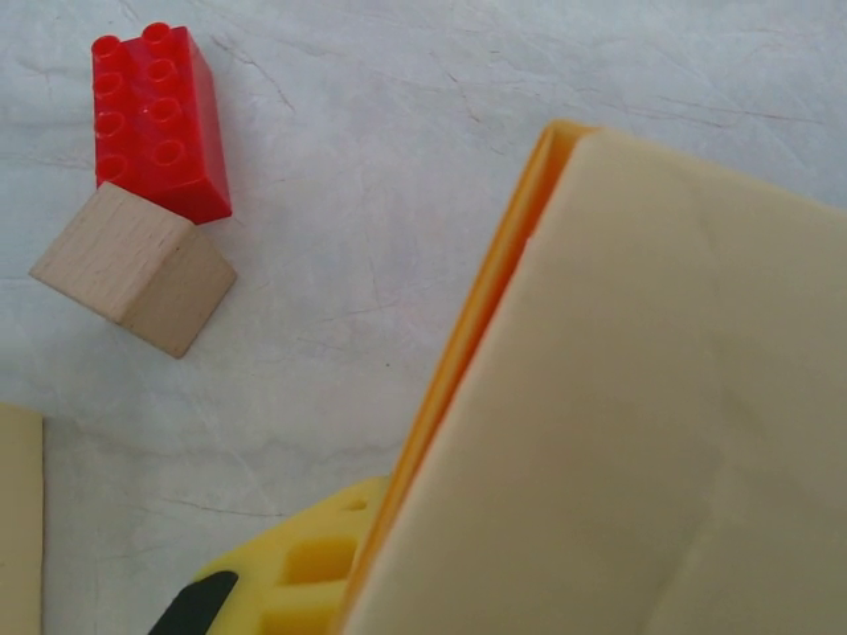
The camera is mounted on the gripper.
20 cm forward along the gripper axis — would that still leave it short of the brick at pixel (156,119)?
Nope.

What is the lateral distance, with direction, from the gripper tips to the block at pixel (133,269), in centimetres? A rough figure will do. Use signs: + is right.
-7

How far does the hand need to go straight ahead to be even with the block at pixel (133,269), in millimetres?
47

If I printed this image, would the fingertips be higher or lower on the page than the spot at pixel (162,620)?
Higher.

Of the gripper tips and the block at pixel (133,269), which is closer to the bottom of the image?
The gripper tips.

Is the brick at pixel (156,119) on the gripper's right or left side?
left

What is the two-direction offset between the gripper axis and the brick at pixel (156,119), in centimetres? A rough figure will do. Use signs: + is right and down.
-7, -6

